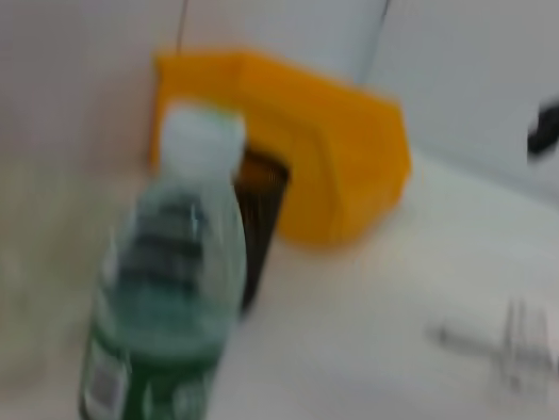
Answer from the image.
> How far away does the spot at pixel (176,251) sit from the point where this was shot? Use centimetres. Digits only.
25.2
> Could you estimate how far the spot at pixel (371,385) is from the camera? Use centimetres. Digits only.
40.5
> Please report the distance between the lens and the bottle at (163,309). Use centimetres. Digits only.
25.4
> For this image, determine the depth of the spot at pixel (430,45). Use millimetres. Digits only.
874
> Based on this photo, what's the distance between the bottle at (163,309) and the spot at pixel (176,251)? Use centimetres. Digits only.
2.4
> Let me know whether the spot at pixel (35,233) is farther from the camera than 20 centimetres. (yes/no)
yes
